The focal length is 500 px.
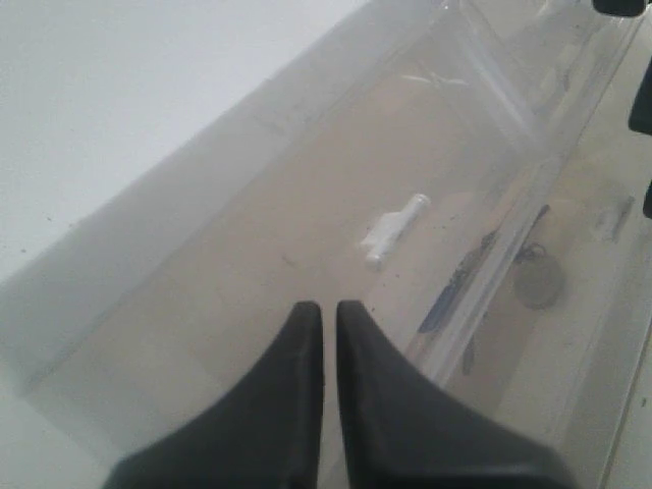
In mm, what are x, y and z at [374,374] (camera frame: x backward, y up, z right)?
(-81, -24, 8)

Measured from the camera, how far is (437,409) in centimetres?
7.0

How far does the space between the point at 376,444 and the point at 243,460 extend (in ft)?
0.051

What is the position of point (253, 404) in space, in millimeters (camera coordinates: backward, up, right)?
(-71, -26, -10)

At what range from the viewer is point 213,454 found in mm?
56

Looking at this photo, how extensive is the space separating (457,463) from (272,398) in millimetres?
29

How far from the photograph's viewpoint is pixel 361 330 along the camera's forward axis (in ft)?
0.321

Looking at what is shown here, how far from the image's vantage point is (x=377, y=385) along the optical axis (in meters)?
0.077

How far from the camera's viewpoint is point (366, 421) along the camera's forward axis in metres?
0.067

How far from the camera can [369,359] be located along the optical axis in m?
0.086

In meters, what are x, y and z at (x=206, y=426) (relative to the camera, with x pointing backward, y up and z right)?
(-0.064, -0.026, -0.015)

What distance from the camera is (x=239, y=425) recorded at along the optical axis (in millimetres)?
64

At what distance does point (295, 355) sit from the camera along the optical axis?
0.287 ft

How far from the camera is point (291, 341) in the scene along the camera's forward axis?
0.305 feet
